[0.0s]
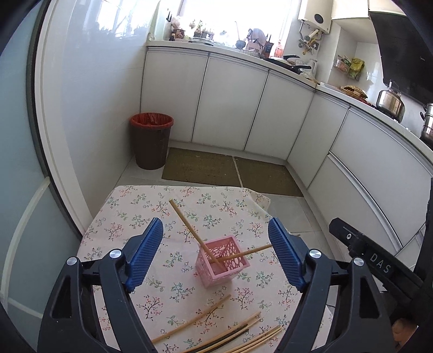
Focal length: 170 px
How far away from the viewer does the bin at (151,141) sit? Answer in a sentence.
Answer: The camera sees the bin at (151,141) at a depth of 87.0 cm.
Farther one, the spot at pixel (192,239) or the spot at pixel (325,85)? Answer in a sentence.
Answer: Comparing how far the spot at pixel (192,239) and the spot at pixel (325,85) are from the camera, the farther is the spot at pixel (325,85).
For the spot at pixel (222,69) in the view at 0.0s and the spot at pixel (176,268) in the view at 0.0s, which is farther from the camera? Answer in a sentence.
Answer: Of the two, the spot at pixel (222,69) in the view at 0.0s and the spot at pixel (176,268) in the view at 0.0s, the farther is the spot at pixel (222,69) in the view at 0.0s.
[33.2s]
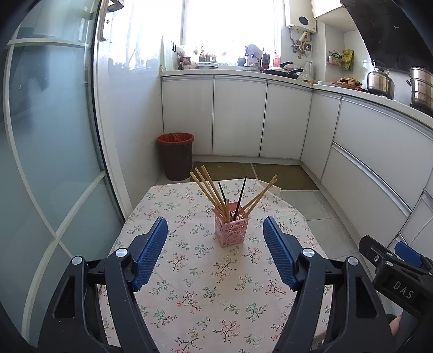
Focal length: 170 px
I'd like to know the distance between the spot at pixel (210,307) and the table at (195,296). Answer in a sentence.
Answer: The 3D distance between the spot at pixel (210,307) and the table at (195,296) comes to 4.6 cm.
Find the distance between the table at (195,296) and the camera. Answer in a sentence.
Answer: Seen from the camera, the table at (195,296) lies at a depth of 30.9 cm.
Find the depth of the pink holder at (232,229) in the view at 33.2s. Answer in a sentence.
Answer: Looking through the camera, the pink holder at (232,229) in the view at 33.2s is about 41.0 cm away.
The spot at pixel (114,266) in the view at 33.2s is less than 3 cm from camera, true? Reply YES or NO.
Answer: NO
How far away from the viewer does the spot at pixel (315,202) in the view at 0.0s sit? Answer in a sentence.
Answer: From the look of it, the spot at pixel (315,202) in the view at 0.0s is 94.7 cm from the camera.
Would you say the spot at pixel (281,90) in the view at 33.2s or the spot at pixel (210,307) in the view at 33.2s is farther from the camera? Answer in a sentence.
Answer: Of the spot at pixel (281,90) in the view at 33.2s and the spot at pixel (210,307) in the view at 33.2s, the one sitting further away is the spot at pixel (281,90) in the view at 33.2s.
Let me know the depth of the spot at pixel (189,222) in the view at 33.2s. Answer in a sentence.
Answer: The distance from the camera to the spot at pixel (189,222) in the view at 33.2s is 51.5 cm.
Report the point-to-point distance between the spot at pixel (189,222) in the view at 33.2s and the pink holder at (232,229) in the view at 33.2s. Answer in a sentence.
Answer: The actual distance between the spot at pixel (189,222) in the view at 33.2s and the pink holder at (232,229) in the view at 33.2s is close to 16.5 cm.
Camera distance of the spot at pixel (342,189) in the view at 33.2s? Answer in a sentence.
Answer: In camera coordinates, the spot at pixel (342,189) in the view at 33.2s has a depth of 82.0 cm.
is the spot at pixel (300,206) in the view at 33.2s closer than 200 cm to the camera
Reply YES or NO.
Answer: YES
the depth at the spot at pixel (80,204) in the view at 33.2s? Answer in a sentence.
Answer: Measured from the camera, the spot at pixel (80,204) in the view at 33.2s is 30.5 cm away.
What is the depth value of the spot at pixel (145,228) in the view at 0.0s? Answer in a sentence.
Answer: The estimated depth of the spot at pixel (145,228) in the view at 0.0s from the camera is 39.6 cm.
